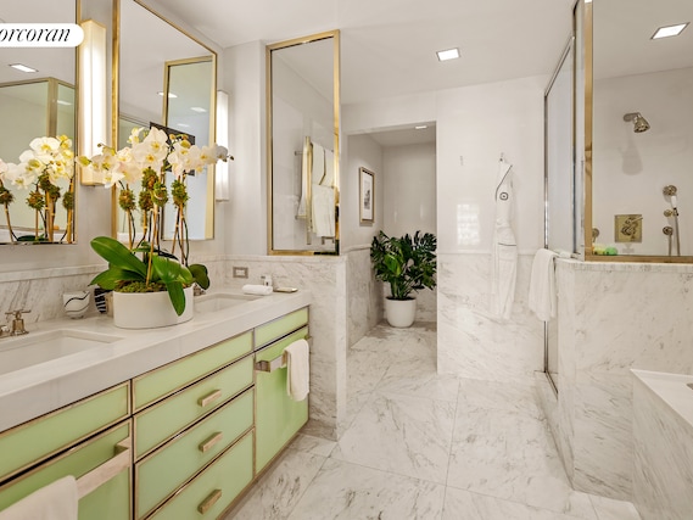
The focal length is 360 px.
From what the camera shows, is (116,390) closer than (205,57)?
Yes

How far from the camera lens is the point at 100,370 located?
939 millimetres

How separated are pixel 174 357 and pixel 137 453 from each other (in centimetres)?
29

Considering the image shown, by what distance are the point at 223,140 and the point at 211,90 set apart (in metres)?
0.29

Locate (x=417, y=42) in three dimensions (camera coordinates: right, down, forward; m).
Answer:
(0.47, -1.44, 2.39)

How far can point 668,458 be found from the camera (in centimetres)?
115

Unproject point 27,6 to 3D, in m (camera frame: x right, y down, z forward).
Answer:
(-1.19, -0.95, 1.32)

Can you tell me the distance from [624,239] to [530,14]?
1.40m

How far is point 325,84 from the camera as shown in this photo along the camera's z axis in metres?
2.28

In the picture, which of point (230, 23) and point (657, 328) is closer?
point (657, 328)

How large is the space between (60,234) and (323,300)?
51.0 inches

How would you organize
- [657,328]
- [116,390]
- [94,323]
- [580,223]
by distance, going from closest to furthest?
1. [116,390]
2. [94,323]
3. [657,328]
4. [580,223]

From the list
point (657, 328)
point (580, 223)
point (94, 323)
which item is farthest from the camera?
point (580, 223)

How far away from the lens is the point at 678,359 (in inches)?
63.6

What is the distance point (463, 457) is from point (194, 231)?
200 centimetres

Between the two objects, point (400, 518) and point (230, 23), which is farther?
point (230, 23)

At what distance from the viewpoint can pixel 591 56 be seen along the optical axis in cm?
181

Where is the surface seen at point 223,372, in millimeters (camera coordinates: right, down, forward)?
(-496, 450, 1441)

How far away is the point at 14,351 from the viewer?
114cm

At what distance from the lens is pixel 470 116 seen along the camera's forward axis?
3.14 m

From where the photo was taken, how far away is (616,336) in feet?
5.58

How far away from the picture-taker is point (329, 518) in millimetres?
1553

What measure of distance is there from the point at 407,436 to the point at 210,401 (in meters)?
1.35
